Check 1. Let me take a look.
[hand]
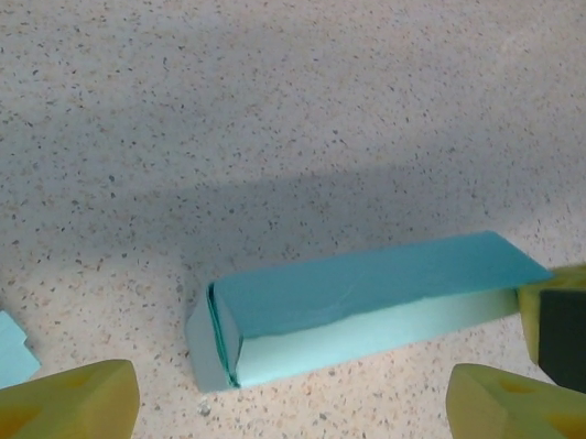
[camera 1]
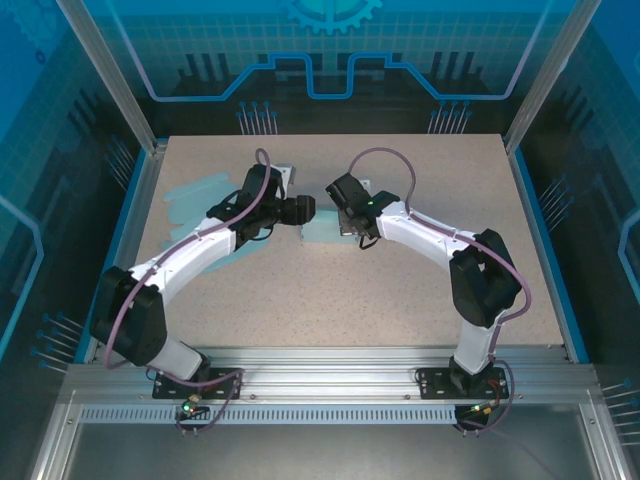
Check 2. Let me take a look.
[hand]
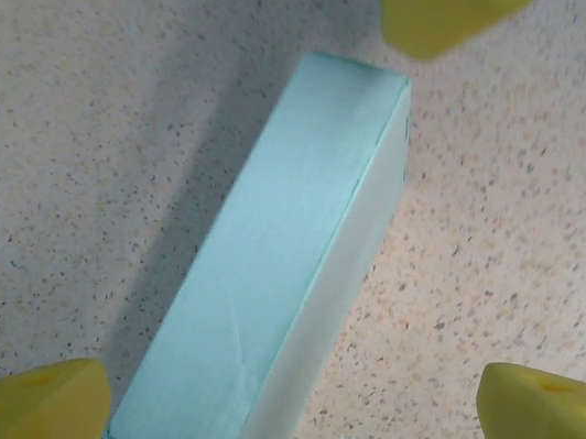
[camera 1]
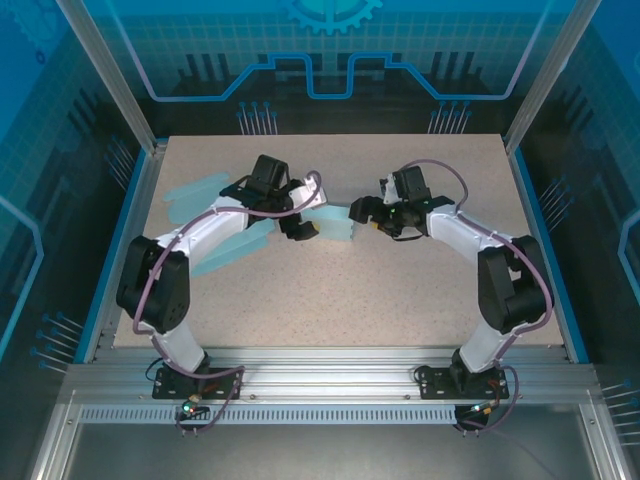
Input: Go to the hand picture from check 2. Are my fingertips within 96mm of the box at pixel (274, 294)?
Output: yep
